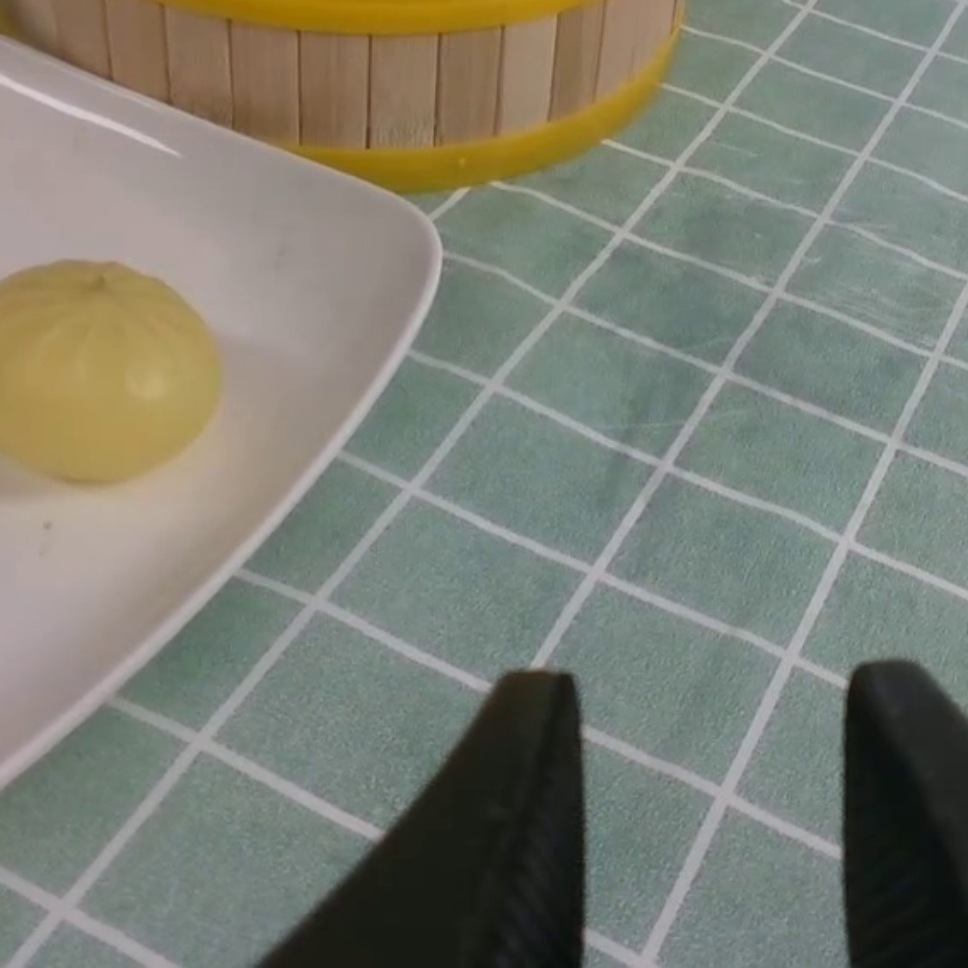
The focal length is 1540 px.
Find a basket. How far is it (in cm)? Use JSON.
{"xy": [328, 55], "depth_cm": 41.3}
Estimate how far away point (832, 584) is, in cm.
36.2
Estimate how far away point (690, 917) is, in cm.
29.5
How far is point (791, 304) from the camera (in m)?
0.43
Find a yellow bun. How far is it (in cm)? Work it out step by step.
Pixel: (86, 371)
Opposite edges: (87, 262), (87, 485)
Apparent span = 485 - 262 = 223 px
Real span: about 4.8 cm
Depth = focal length * real span / apparent span = 1540 * 4.8 / 223 = 33.1 cm
